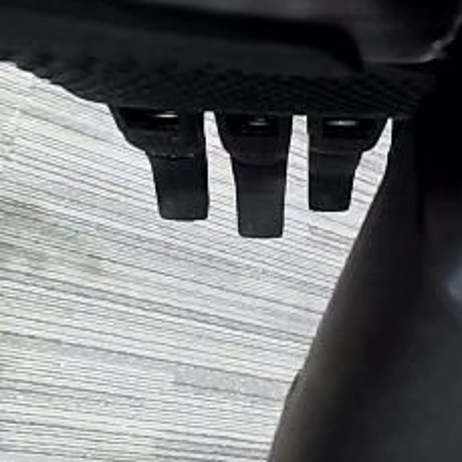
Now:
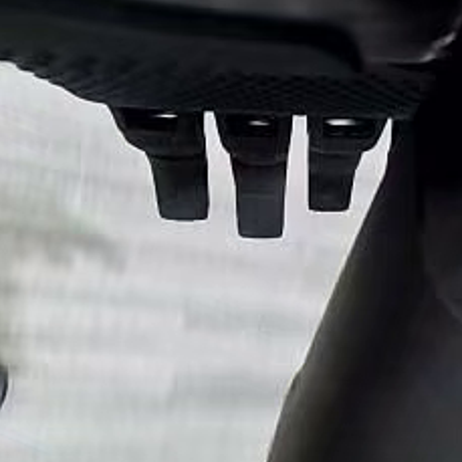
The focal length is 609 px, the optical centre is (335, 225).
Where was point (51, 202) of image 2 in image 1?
[57, 249]
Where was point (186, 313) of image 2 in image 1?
[178, 368]
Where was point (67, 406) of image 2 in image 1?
[50, 455]
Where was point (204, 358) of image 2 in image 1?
[192, 415]
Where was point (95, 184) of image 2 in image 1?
[102, 235]
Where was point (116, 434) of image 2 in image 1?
out of view
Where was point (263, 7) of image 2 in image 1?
on the gripper
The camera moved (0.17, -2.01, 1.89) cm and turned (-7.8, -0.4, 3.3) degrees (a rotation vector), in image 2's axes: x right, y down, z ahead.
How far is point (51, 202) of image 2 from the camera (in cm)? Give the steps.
Match in image 1: (57, 249)
Lens distortion: small
With the camera's turn undone = (57, 249) rotated by (7.8, 0.4, -3.3) degrees = (61, 182)
Disparity in y = 182 - 202 = -20 px
Pixels from centre = 182 - 225 = -43 px
Depth = (focal length · move down - pixels from centre · move ahead) / disparity = (609 · (-2.01) - (-43) · 1.89) / (-20) = (-1224.09 - (-81.27)) / (-20) = -1142.82 / (-20) = 57.1 cm
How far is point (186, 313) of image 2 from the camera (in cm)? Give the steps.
Match in image 1: (178, 368)
Lens distortion: small
With the camera's turn undone = (178, 368) rotated by (7.8, 0.4, -3.3) degrees = (192, 291)
Disparity in y = 291 - 313 = -22 px
Pixels from centre = 291 - 225 = 66 px
Depth = (focal length · move down - pixels from centre · move ahead) / disparity = (609 · (-2.01) - 66 · 1.89) / (-22) = (-1224.09 - 124.74) / (-22) = -1348.83 / (-22) = 61.3 cm
